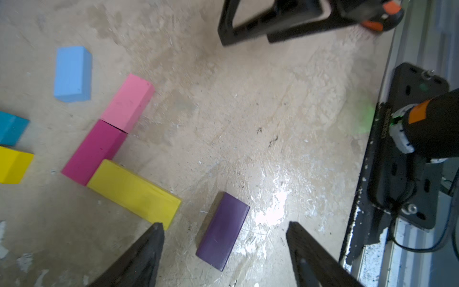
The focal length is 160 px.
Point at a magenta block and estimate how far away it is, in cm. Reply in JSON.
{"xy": [94, 151], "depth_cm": 16.4}
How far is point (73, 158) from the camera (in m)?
0.161
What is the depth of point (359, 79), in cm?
23.0
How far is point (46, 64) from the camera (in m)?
0.200
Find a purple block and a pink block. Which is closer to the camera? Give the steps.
Purple block: at (222, 234), depth ≈ 15.5 cm
Pink block: at (128, 102), depth ≈ 17.9 cm
Comparison: 15.5 < 17.9
Closer to the camera: purple block
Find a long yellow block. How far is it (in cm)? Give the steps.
Position in the image: (134, 191)
Opposite edges: (95, 171), (174, 216)
Span in the image = √((174 - 95)² + (216 - 171)²) = 91 px
Real span ≈ 9.0 cm
Distance from the camera = focal length · real span / span in the image = 160 · 9.0 / 91 = 15.8 cm
